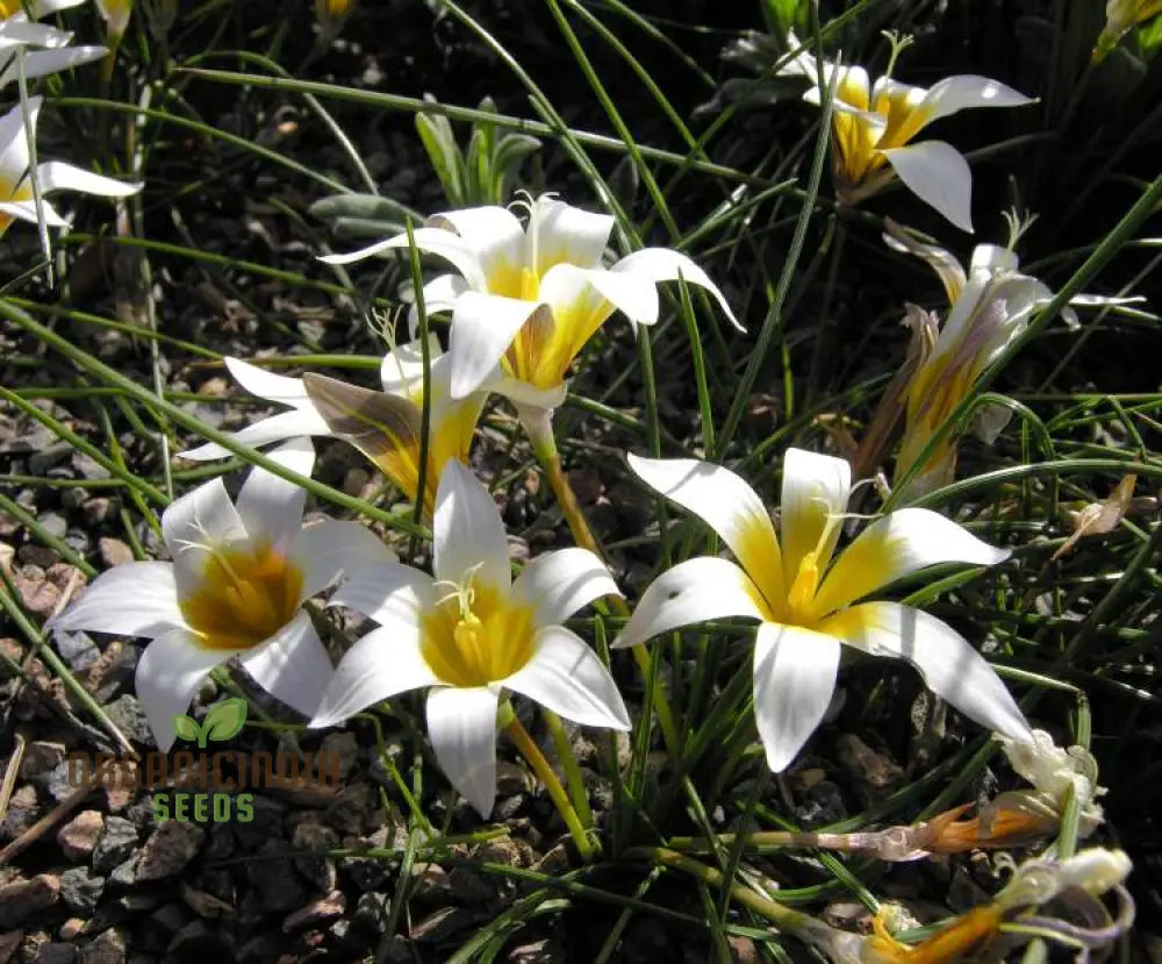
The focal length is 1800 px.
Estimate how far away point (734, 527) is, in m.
0.161
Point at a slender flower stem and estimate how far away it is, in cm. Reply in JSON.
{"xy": [587, 541], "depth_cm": 17.5}
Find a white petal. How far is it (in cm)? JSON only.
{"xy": [932, 661], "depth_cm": 15.0}
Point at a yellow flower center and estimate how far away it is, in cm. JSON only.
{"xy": [243, 597], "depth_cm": 16.6}
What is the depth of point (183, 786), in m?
0.191
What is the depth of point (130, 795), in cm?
19.2
